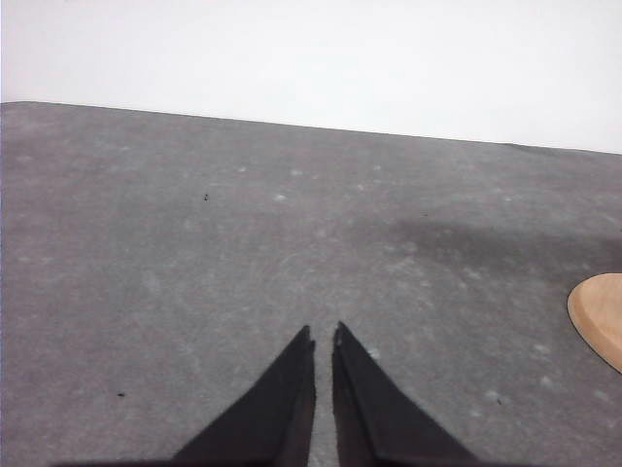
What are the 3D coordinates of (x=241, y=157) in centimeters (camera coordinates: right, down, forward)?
(-10.7, -9.9, 57.6)

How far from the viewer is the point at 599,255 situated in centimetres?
45.1

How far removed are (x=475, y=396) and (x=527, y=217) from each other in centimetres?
30.0

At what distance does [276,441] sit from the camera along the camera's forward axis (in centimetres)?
7.3

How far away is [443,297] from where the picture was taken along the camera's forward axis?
1.184 feet

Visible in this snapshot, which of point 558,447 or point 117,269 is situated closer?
point 558,447

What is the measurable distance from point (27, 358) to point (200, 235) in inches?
6.62

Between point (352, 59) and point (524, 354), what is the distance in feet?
1.671

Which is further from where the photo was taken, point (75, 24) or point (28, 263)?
point (75, 24)

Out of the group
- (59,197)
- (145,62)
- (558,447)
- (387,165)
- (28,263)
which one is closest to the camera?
(558,447)

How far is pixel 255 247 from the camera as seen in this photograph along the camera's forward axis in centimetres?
39.4

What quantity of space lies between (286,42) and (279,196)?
0.290m

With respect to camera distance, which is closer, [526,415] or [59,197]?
[526,415]

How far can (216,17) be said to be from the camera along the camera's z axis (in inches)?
24.87

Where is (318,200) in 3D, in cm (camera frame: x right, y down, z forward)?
(-0.6, -3.6, 48.9)

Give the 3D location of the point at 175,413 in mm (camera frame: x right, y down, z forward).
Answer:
(-81, 98, 242)

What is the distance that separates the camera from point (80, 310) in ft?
0.991

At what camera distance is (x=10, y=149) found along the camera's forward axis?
51.9 cm

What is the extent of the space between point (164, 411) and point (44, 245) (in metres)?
0.205

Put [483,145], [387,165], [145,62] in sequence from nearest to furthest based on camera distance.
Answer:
[387,165]
[145,62]
[483,145]

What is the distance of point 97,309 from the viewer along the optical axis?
305 mm

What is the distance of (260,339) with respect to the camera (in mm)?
297

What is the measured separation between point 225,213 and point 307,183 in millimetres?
125
